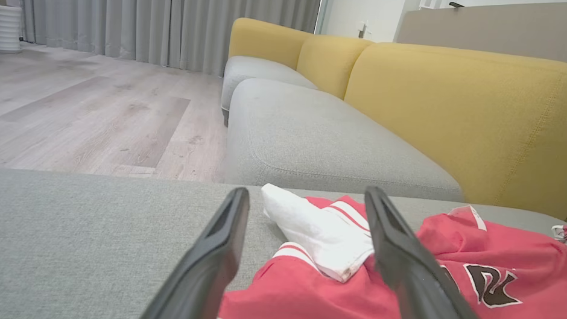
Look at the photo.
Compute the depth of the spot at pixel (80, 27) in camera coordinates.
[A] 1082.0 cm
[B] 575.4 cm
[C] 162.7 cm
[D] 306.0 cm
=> D
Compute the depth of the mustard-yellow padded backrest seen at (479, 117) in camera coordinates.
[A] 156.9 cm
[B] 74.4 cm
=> B
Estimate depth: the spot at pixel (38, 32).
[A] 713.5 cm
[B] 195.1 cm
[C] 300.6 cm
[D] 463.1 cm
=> C
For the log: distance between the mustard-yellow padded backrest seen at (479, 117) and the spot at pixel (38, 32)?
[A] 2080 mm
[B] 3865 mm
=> B
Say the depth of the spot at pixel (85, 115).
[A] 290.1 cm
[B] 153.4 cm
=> B
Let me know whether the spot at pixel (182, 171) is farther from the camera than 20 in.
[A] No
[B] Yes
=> B
